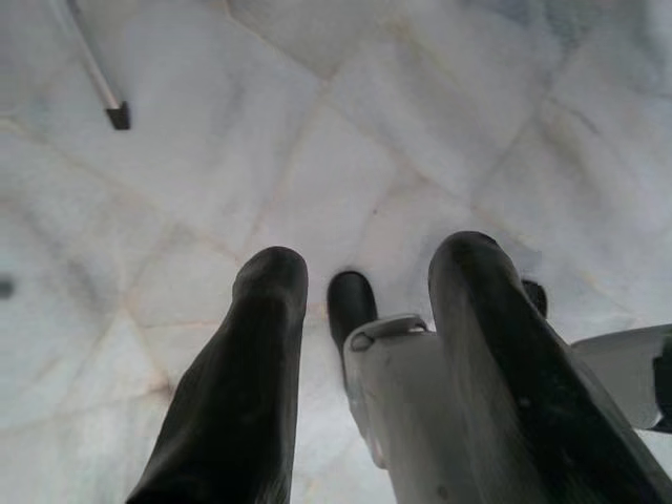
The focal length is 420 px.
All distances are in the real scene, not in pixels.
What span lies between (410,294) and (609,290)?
1.030 feet

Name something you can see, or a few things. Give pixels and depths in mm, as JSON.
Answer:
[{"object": "rack", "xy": [119, 114], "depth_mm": 570}, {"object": "marble floor", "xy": [420, 105], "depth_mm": 610}]

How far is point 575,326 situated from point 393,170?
1.216 ft

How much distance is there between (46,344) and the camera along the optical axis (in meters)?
0.60

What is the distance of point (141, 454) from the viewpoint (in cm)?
61.8

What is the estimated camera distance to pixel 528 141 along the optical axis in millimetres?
622

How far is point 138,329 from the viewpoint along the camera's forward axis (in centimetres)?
60.6

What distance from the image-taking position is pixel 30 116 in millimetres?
574

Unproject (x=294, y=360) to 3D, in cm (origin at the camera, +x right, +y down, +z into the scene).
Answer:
(-0.8, 1.9, 7.8)

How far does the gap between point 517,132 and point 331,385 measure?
466 millimetres

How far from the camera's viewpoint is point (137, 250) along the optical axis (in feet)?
1.96

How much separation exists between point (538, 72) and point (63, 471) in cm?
91.5

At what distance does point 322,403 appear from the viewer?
2.055ft

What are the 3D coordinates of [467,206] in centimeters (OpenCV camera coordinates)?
(19.5, -7.3, 62.1)

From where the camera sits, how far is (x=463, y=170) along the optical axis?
0.62 m
